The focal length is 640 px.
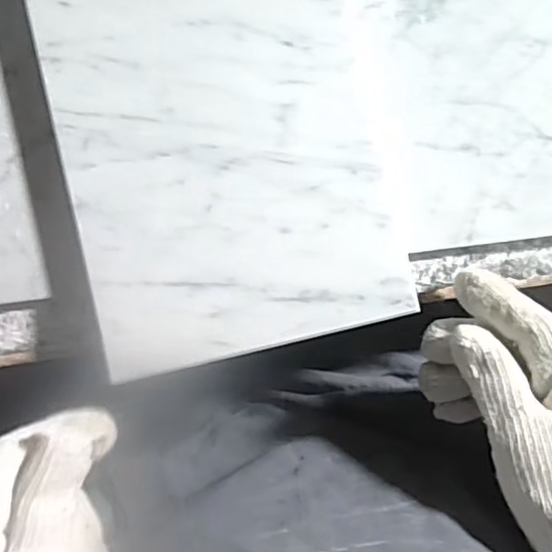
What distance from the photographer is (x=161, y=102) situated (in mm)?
306

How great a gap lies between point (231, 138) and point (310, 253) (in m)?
0.067

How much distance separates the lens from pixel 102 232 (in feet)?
1.008

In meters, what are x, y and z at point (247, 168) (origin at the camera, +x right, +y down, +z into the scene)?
(-0.013, -0.052, 0.305)

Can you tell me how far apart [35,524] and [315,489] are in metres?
0.143

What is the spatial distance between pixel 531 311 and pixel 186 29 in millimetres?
217

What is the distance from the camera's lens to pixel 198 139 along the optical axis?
0.306m

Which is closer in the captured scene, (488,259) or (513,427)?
(513,427)

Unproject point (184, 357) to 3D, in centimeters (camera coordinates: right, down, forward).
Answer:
(-4.2, 3.8, 30.8)

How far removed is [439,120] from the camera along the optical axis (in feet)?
1.074

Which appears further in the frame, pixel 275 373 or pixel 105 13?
pixel 275 373

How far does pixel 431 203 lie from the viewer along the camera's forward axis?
0.328 meters

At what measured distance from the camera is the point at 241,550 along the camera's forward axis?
1.059ft

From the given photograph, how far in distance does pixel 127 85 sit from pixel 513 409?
0.239 m

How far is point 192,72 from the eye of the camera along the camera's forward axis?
306mm

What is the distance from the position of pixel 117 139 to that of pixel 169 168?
0.028m

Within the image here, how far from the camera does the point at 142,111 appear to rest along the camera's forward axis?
1.005ft

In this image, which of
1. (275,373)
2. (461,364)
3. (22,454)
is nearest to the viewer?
(22,454)

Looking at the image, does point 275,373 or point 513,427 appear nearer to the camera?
point 513,427

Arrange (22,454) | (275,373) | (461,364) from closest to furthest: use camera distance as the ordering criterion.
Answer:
(22,454) < (461,364) < (275,373)

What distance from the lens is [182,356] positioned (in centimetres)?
30.8

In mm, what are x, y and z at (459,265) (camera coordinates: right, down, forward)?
(100, -6, 342)

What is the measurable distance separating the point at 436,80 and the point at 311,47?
7.1 centimetres
